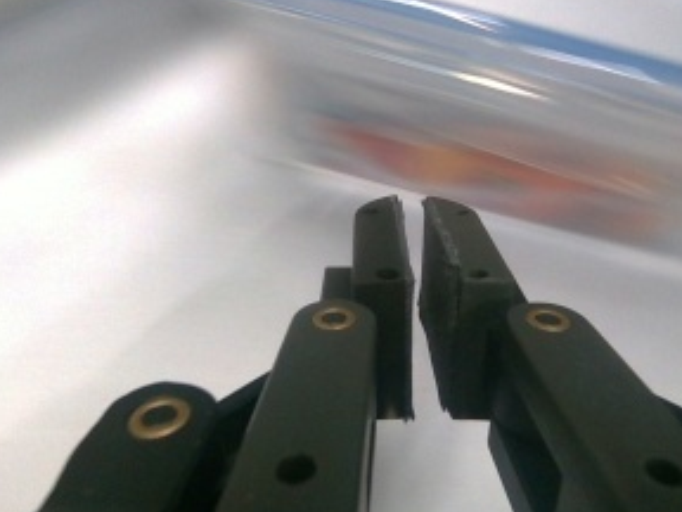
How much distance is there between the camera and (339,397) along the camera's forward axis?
0.204ft

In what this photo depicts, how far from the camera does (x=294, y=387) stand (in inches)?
2.52

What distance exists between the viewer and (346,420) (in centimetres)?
5.8

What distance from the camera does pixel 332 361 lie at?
69mm

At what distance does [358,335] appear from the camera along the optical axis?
74mm

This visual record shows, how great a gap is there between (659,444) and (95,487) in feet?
0.19

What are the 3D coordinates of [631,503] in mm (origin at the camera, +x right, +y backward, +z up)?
(27, -46, -23)

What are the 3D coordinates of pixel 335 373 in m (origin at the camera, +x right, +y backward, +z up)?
(-0.001, -0.066, -0.015)

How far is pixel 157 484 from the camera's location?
53 mm

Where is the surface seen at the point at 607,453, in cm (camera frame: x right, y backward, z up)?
(2.8, -5.1, -2.1)

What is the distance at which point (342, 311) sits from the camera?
80mm

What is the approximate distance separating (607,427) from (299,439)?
3.4 centimetres

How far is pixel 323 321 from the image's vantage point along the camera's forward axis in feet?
0.26

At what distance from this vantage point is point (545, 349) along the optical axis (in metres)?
0.07
